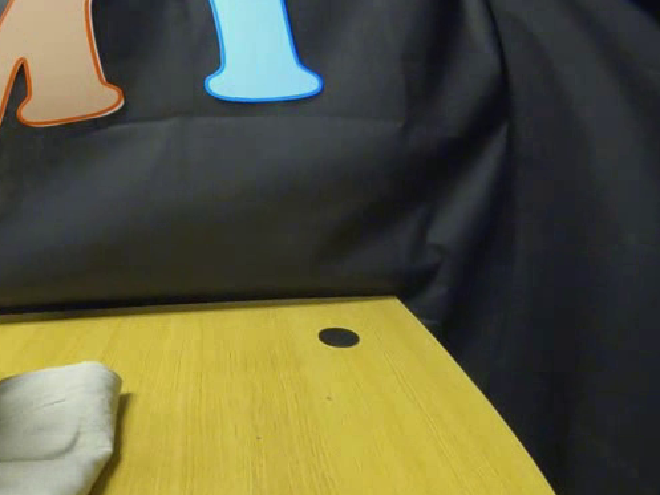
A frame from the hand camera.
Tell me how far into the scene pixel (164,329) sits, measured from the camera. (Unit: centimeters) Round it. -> approx. 54 cm
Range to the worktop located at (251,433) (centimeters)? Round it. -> approx. 35 cm
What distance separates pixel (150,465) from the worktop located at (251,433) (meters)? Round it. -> approx. 0.10 m
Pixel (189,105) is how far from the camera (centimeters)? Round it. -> approx. 54 cm
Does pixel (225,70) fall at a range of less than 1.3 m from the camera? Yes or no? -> yes
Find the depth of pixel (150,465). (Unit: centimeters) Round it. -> approx. 29 cm
